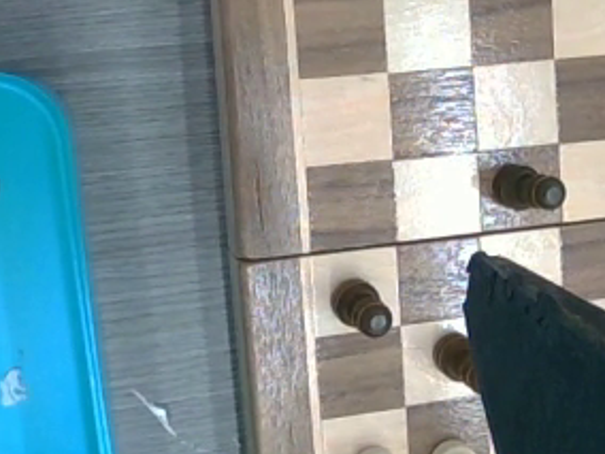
A string stretched from the surface at column 571, row 88 to the surface at column 324, row 350 would measure 12.5 centimeters.
The z-distance from the camera to the surface at column 454, row 229 is 29.4 centimeters.
Looking through the camera, the surface at column 150, row 69 is about 28.6 centimeters away.
As the crow flies, the surface at column 350, row 342 to the surface at column 454, row 229 is 5.3 centimeters.
The distance from the camera to the surface at column 350, row 342 is 29.2 centimeters.
From where the picture was taken, the surface at column 571, row 88 is about 29.7 centimeters away.
The surface at column 401, row 150 appears at a camera distance of 28.5 centimeters.
Measured from the camera, the surface at column 33, row 39 is 27.5 centimeters away.
